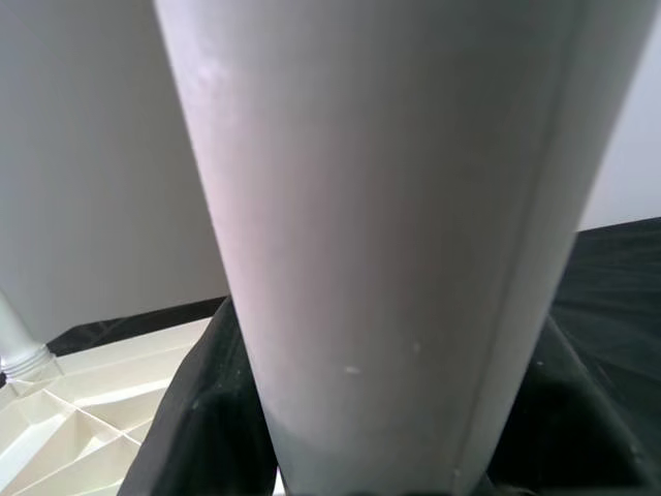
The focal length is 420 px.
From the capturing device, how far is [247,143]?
4.6 cm

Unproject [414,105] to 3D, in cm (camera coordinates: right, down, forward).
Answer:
(0.8, -1.3, 4.0)

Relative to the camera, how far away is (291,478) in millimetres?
65

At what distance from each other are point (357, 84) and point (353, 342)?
3.1 cm

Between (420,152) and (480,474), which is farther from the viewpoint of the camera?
(480,474)

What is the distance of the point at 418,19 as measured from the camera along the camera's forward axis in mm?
37

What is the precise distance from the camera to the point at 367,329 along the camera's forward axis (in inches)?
2.04

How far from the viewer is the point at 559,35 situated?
38mm

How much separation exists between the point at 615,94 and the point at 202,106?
45mm

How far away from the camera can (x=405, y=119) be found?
1.58 inches

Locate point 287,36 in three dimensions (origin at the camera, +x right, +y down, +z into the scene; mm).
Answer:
(-4, -19, 39)

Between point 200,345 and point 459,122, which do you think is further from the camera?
point 200,345

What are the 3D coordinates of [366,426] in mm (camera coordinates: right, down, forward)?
(5, 25, 56)

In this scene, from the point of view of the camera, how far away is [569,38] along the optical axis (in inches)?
1.50

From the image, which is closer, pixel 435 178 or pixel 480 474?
pixel 435 178

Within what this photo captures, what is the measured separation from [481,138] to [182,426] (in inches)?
2.05

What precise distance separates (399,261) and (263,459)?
0.136ft

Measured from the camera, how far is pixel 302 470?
0.204 feet

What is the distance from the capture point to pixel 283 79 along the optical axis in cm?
4.1

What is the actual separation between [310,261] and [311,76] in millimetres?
20

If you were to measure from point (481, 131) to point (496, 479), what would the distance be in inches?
2.16
